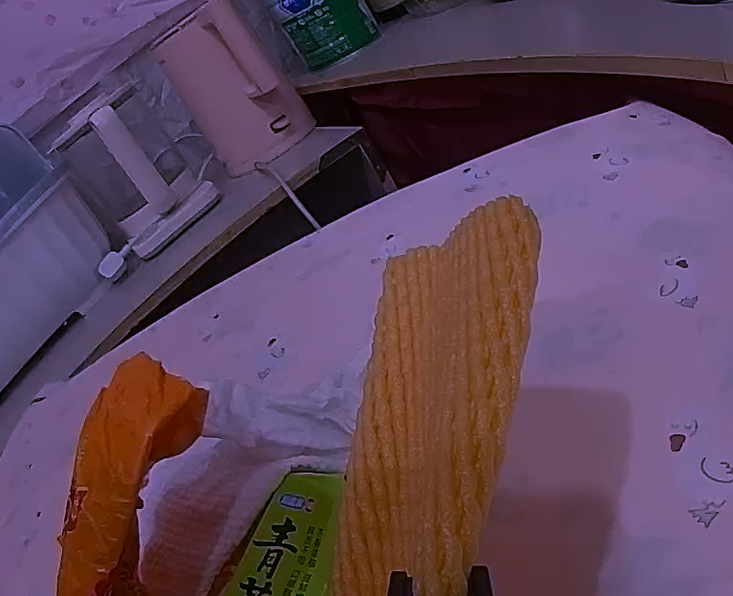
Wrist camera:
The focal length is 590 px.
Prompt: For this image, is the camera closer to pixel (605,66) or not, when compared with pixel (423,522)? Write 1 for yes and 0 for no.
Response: 0

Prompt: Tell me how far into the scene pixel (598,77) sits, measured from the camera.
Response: 42.7 centimeters

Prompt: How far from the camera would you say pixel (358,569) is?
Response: 12.7 centimeters

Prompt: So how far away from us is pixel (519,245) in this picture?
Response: 13.9 centimeters

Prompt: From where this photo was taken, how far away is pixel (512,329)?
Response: 13.0 centimeters

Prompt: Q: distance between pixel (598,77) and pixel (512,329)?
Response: 38.1 centimeters

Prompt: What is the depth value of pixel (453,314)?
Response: 14.4 centimeters

